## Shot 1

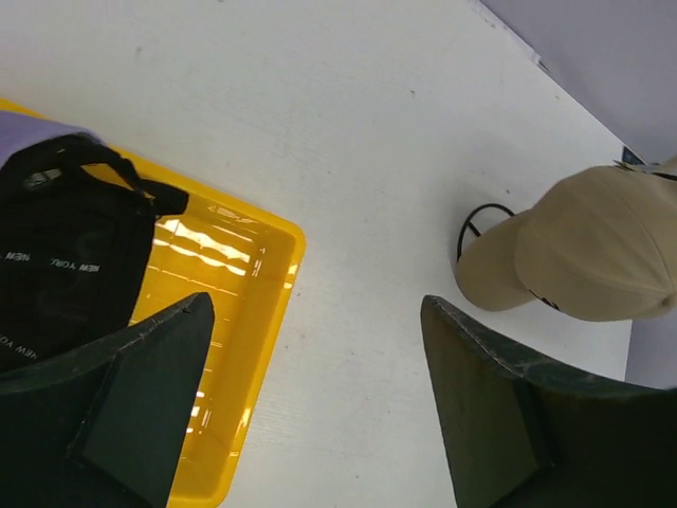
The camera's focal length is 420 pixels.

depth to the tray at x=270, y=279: 386mm.
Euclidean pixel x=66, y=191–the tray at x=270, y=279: 179mm.
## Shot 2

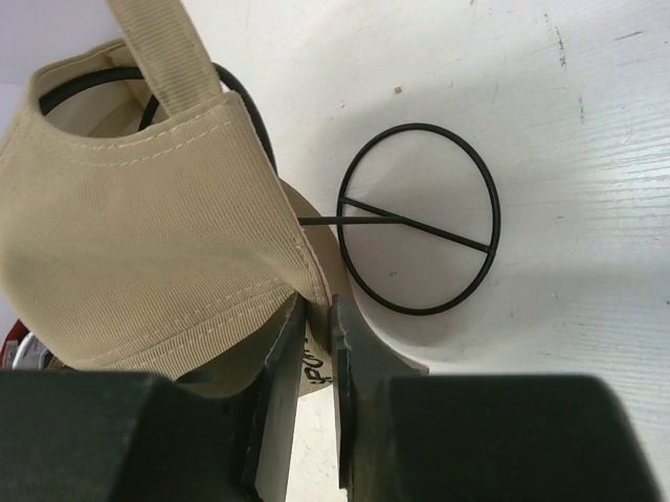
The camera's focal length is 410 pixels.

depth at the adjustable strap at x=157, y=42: 102mm.
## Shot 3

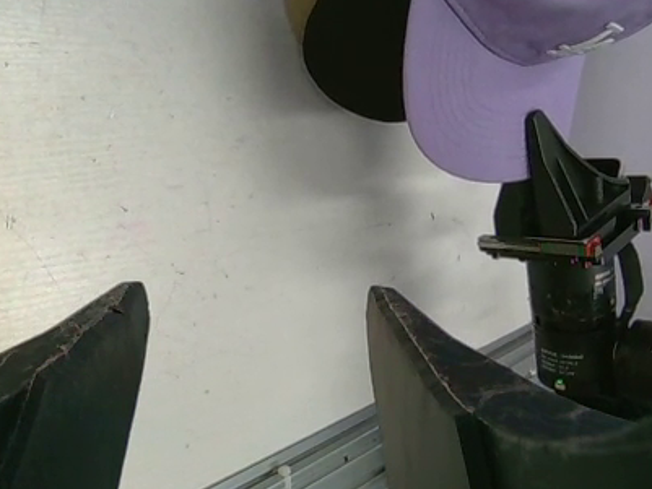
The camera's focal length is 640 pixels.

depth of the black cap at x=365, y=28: 389mm.
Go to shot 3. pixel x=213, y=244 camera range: 418mm.
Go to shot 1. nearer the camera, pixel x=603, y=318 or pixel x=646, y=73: Pixel x=603, y=318.
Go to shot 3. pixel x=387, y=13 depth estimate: 374mm.
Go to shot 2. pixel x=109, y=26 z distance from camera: 615mm.
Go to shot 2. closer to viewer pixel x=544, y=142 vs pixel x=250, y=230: Pixel x=250, y=230.
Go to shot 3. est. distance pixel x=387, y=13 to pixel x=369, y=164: 163mm.
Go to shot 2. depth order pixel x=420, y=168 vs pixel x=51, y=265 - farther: Pixel x=420, y=168.
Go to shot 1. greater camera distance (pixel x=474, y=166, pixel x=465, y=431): Pixel x=474, y=166.
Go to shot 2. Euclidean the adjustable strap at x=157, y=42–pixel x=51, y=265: 81mm.
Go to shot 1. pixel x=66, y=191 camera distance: 319mm.
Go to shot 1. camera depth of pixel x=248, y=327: 384mm.
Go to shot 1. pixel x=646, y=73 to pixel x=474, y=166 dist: 342mm.
